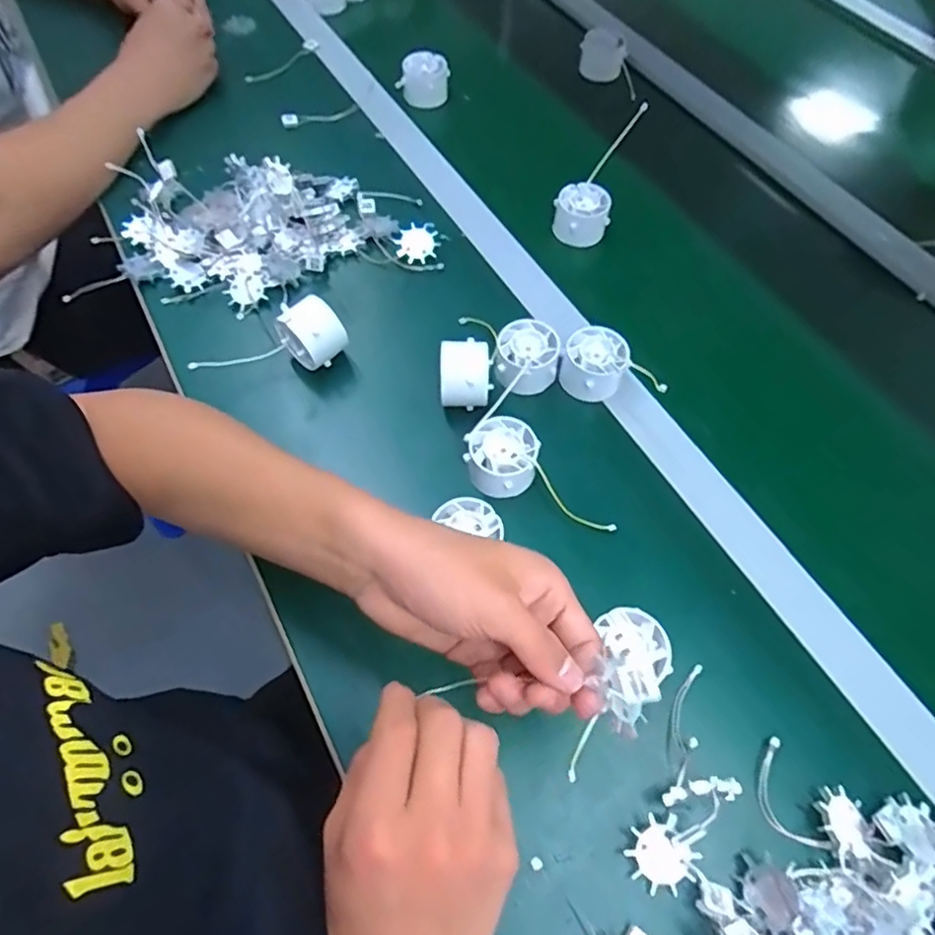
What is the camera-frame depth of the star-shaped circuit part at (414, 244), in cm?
57.6
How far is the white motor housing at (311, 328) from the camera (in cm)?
49.7
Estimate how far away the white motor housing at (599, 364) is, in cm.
49.6
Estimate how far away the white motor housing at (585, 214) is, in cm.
59.7
